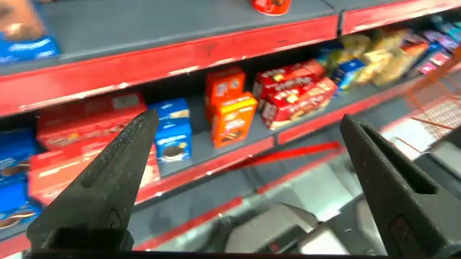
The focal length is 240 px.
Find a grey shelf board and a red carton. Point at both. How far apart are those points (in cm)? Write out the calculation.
Grey shelf board: pixel (99, 28), depth ≈ 31.3 cm
Red carton: pixel (293, 103), depth ≈ 71.2 cm
Difference across the image ≈ 36.9 cm
Depth difference = 71.2 - 31.3 = 39.9 cm
Total distance = √(difference across the image² + depth difference²) = √(36.9² + 39.9²) = 54.3 cm
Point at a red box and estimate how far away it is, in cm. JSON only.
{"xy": [79, 121], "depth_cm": 54.6}
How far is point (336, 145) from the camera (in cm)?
132.1
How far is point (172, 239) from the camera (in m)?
0.945
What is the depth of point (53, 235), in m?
0.060
